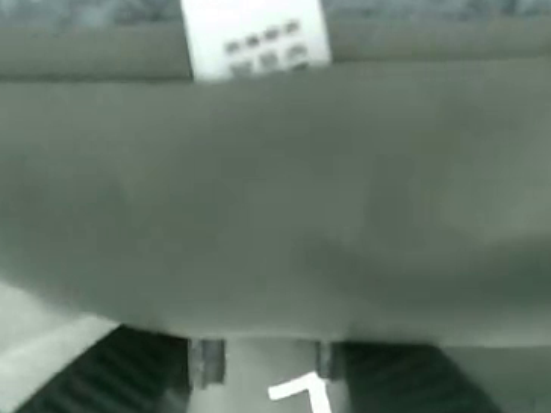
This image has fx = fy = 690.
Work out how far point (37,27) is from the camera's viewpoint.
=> It's roughly 9.3 cm from the lens.
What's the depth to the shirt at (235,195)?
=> Estimated at 10.2 cm.
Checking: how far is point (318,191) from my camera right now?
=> 10.3 cm from the camera.
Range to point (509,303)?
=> That's 11.7 cm.
